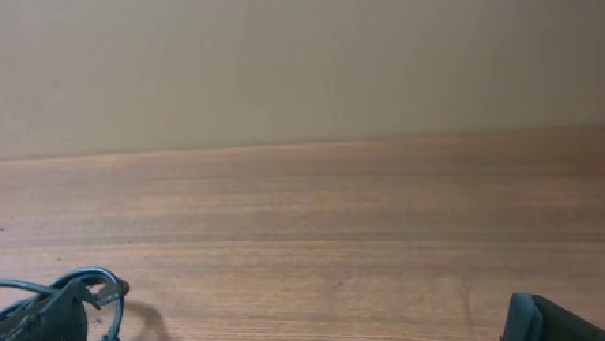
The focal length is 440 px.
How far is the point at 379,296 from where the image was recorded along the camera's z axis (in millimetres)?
358

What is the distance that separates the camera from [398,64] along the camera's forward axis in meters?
0.581

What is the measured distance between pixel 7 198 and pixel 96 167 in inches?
4.62

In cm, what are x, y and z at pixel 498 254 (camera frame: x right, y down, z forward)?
(16.9, 7.2, 38.5)

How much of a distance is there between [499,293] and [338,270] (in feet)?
0.424

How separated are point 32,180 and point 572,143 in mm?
731

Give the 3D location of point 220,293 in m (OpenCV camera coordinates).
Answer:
(-0.070, 0.105, 0.380)

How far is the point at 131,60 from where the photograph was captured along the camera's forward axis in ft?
2.022

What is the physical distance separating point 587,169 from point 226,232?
0.403 metres

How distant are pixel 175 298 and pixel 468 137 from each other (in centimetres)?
42.6

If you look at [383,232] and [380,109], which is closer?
[383,232]

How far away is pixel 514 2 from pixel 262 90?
0.341 meters

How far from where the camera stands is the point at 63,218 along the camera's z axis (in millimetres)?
525

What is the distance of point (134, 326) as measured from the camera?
1.175ft

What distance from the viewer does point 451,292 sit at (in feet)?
1.156

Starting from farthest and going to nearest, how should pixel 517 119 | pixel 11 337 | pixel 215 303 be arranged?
1. pixel 517 119
2. pixel 215 303
3. pixel 11 337

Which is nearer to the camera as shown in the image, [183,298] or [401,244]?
[183,298]

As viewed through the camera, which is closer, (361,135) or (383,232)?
(383,232)

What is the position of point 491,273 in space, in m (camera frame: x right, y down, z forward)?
(0.155, 0.084, 0.366)

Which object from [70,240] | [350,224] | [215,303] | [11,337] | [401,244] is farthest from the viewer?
[70,240]

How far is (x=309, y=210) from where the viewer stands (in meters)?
0.480

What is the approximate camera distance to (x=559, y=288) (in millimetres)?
342

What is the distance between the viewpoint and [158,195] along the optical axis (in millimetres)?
550
